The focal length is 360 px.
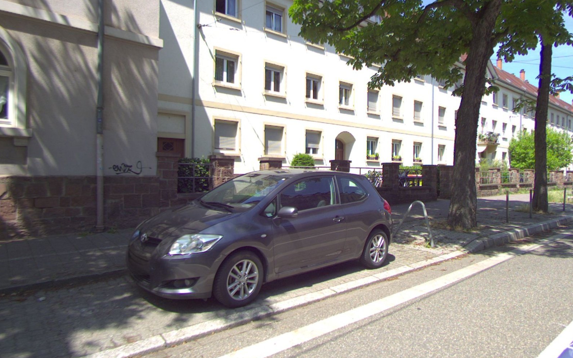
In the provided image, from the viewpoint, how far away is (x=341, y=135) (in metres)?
21.7

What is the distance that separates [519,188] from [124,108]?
24029 millimetres

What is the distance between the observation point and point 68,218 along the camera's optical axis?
712 centimetres

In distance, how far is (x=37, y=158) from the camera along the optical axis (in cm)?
683

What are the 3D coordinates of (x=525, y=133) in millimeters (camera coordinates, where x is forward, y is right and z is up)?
(37003, 24862, 4599)

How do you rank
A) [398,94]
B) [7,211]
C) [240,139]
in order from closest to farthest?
[7,211], [240,139], [398,94]

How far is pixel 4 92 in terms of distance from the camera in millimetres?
6678

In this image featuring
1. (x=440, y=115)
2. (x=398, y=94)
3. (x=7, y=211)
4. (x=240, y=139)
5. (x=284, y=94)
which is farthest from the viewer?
(x=440, y=115)

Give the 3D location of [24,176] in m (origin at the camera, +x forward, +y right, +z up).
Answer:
(6.67, -4.82, 0.05)

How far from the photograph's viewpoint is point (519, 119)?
1562 inches

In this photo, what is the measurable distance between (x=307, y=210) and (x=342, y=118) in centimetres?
1703

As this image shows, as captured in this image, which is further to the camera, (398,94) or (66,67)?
(398,94)

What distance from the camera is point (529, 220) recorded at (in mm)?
10285

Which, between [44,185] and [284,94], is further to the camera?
[284,94]

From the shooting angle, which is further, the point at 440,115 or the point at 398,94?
the point at 440,115

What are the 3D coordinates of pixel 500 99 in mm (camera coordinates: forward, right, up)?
(35997, 21633, 7816)

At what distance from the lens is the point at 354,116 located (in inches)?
856

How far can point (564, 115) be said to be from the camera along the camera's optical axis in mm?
50908

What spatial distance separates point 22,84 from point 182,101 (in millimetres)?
8359

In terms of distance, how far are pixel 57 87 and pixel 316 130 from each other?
1443 cm

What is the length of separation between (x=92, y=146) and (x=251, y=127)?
10.1m

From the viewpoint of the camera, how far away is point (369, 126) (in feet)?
74.4

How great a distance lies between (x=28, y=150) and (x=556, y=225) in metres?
13.7
